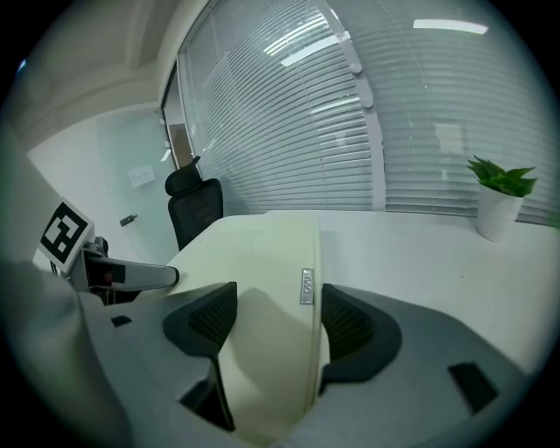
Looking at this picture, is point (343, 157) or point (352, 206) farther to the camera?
point (352, 206)

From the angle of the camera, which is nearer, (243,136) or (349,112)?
(349,112)

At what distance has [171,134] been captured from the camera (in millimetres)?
1186

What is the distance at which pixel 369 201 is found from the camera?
341mm

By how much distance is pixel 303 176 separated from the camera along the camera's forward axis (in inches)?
17.22

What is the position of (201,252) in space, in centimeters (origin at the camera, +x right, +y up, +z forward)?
(-9.9, -3.9, 14.7)

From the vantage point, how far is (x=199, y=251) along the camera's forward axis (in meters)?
0.148

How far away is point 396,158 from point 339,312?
14.77 inches

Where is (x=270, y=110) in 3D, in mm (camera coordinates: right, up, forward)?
(-38, 390, 384)

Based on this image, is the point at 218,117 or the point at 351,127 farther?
the point at 218,117

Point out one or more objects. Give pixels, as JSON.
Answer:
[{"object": "small metal tag", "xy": [307, 286]}]

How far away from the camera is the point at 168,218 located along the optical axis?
1232 millimetres

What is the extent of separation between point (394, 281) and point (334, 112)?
0.410 meters

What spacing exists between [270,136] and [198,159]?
0.384m

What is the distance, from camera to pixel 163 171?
1174 millimetres

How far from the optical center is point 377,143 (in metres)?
0.253

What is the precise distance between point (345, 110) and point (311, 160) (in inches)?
6.97

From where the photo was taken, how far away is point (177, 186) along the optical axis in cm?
59.9
